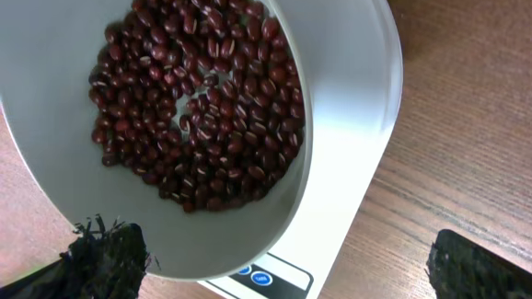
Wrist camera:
Question: What's the spacing between the jaw tips and the white scale at (354, 76), in cm? Round it.
Answer: Roughly 6 centimeters.

Question: What's the distance between the gripper's fingertips and the white bowl at (62, 3), in cm? Round it.
Answer: Roughly 12 centimeters.

